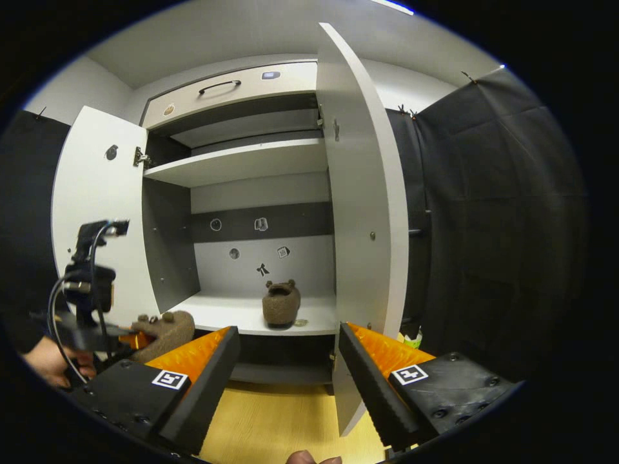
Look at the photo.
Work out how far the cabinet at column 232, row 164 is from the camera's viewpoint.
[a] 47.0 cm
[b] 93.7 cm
[a]
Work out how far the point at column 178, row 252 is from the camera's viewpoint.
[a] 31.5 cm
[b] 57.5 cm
[b]
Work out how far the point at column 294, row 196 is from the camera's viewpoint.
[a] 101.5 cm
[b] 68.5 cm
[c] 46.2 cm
[b]
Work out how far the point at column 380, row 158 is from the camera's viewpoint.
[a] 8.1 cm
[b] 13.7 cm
[b]
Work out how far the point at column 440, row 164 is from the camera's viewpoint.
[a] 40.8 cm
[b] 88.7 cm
[b]
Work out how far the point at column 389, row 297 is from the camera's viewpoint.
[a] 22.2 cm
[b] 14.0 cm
[b]
